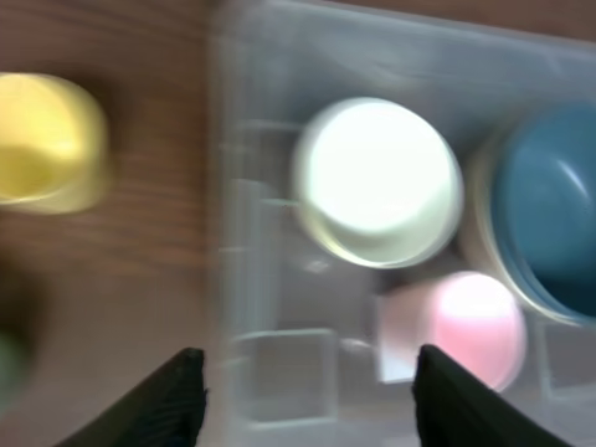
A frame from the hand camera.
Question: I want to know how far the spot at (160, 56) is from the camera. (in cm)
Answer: 33.5 centimeters

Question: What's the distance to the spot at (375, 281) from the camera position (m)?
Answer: 0.344 meters

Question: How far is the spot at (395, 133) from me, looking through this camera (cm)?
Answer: 30.4 centimeters

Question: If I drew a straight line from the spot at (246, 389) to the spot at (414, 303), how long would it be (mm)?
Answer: 142 millimeters

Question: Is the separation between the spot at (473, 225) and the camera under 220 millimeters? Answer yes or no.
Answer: no

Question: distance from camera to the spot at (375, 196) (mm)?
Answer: 317 millimeters

